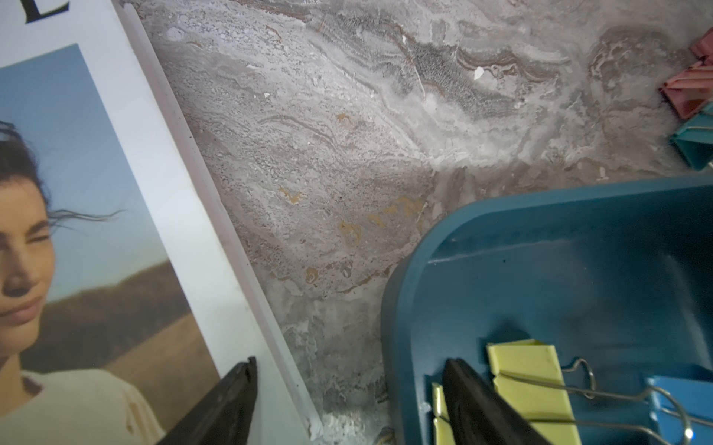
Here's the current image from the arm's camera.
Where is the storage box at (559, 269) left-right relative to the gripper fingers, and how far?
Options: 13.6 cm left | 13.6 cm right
13.6 cm right
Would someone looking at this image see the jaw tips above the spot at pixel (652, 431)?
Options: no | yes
yes
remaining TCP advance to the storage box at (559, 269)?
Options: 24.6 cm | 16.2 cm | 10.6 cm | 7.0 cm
7.0 cm
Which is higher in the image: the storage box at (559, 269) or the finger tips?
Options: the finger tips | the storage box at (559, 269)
the storage box at (559, 269)
